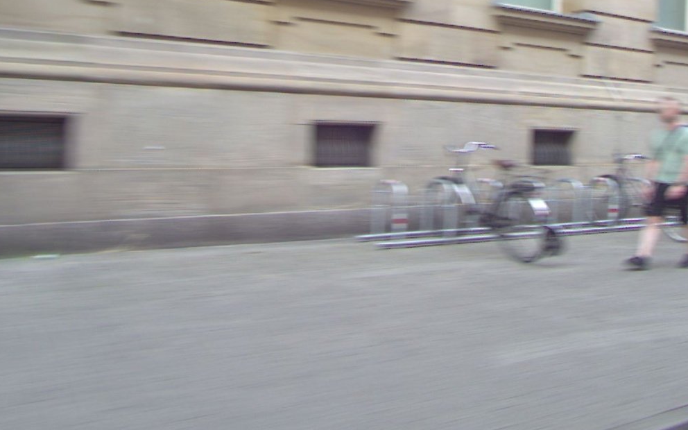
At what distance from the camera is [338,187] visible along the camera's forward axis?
7762 millimetres

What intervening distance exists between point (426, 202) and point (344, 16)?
2327 millimetres

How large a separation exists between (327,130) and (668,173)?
12.1 ft

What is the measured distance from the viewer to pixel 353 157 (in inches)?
320

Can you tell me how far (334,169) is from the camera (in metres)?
7.71

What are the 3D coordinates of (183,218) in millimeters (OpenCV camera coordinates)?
(-1592, 23, 6865)

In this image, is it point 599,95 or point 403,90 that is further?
point 599,95

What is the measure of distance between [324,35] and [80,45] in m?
2.73

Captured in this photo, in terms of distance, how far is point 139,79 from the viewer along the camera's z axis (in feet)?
21.3

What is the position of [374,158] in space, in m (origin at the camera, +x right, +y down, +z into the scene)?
(0.37, -0.64, 7.98)

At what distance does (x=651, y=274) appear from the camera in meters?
6.47

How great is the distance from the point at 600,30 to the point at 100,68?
735 centimetres

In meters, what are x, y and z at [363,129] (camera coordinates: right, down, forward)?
(0.23, -0.99, 8.16)

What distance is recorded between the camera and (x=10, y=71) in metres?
5.98

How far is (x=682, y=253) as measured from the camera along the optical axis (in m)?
7.17

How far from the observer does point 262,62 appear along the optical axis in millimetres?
7284

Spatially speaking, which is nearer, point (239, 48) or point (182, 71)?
point (182, 71)

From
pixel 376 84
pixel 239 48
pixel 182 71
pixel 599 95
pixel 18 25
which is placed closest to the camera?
pixel 18 25

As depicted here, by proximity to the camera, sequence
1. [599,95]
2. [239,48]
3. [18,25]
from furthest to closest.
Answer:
[599,95] > [239,48] > [18,25]

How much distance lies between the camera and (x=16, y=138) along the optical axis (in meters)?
6.35

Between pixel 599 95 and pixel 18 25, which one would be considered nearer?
pixel 18 25

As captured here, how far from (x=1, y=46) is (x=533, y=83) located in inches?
260

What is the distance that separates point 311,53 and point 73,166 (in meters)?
2.84
